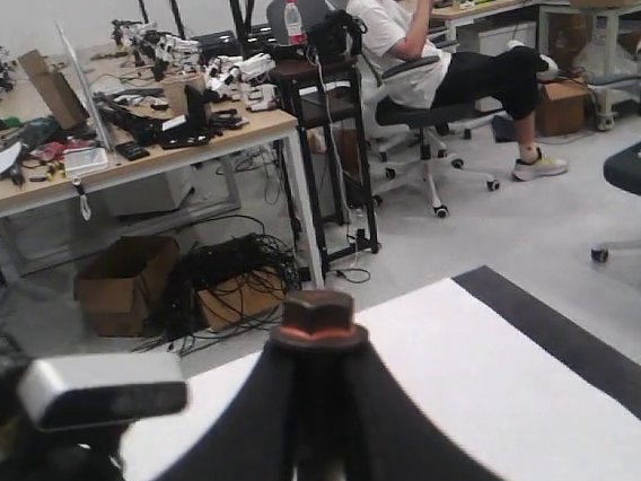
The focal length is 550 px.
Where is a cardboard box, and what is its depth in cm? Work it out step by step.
Location: (121, 287)
Opposite edges: (100, 334), (139, 237)
Size in pixels = √((139 − 100)² + (334 − 237)²) = 105 px
Real size ≈ 41.7 cm
Distance from the camera = focal length × real size / size in pixels = 550 × 41.7 / 105 = 218.4 cm
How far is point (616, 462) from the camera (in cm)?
57.3
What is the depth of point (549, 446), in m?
0.602
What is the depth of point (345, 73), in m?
2.187
